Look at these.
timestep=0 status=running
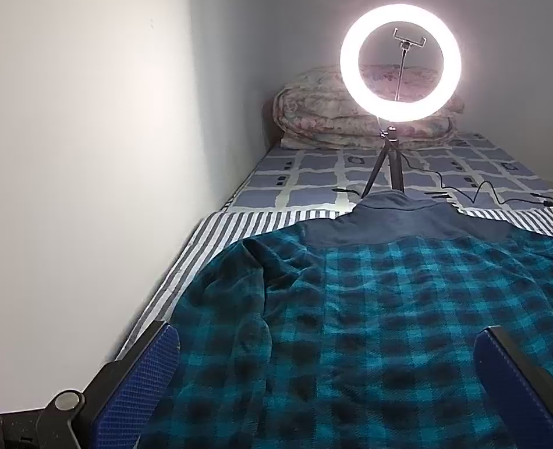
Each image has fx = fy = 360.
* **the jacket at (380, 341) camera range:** 46.3 cm
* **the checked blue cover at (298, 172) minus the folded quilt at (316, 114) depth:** -24.5 cm
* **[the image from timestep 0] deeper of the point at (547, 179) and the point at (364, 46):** the point at (547, 179)
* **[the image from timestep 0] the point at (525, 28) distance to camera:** 144.6 cm
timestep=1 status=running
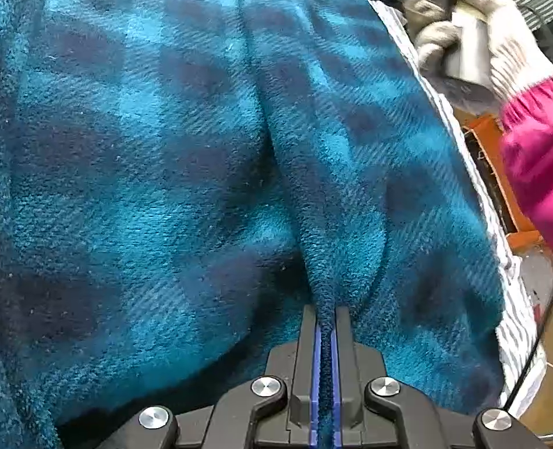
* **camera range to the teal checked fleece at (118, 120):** 11.5 cm
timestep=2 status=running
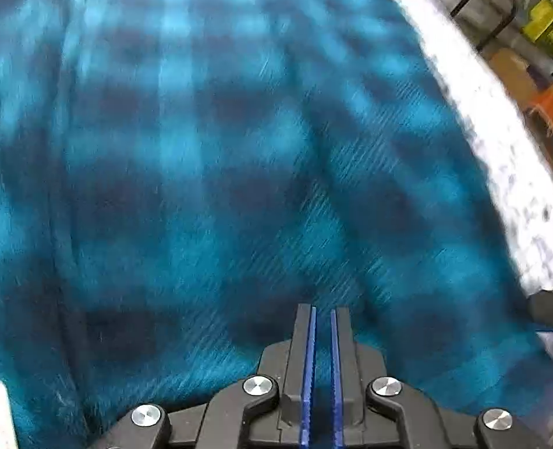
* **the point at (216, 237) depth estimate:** 17.2 cm
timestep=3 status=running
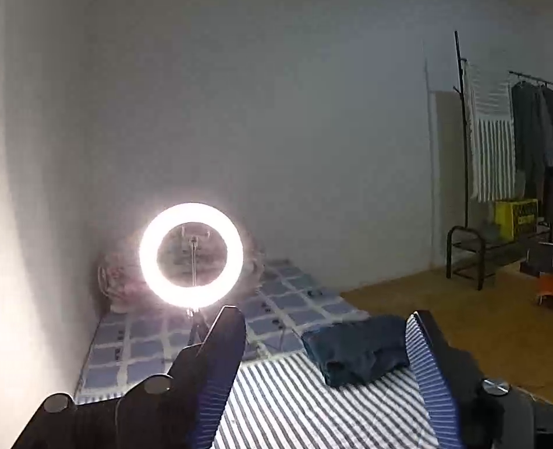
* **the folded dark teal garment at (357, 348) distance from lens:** 91.8 cm
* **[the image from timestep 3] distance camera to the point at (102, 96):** 171.5 cm
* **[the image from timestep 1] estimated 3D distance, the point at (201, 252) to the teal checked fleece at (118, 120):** 5.6 cm
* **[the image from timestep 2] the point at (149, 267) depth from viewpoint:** 15.3 cm
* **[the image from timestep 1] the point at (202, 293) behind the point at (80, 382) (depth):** 3.2 cm
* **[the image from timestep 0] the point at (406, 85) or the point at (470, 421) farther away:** the point at (406, 85)
